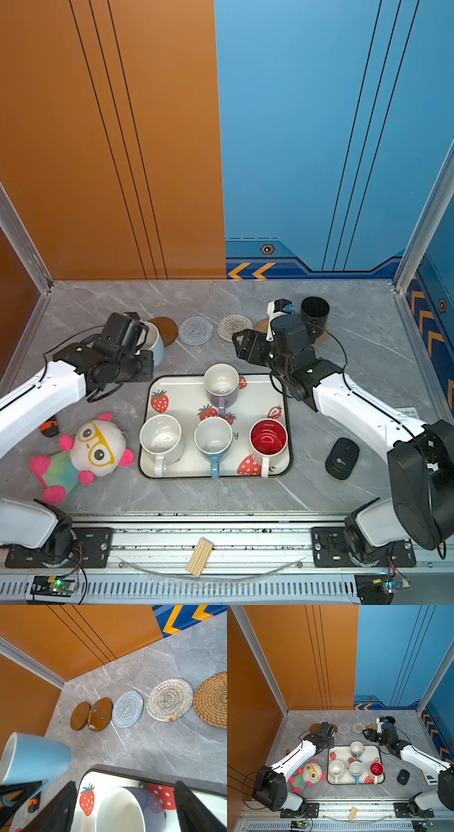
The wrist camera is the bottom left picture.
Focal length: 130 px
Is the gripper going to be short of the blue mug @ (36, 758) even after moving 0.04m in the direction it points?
yes

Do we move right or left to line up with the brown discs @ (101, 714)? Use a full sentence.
Relative to my fingers, the brown discs @ (101, 714) is on my left.

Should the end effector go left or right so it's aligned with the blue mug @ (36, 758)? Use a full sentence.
Relative to the end effector, the blue mug @ (36, 758) falls on the left.

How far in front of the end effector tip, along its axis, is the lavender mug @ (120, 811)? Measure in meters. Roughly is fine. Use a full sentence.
Measured along the approach axis, the fingertips are short of the lavender mug @ (120, 811) by 0.07m.

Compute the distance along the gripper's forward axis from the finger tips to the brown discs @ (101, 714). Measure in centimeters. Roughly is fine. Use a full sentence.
Projected onto the approach axis, the distance from the fingertips to the brown discs @ (101, 714) comes to 31cm.

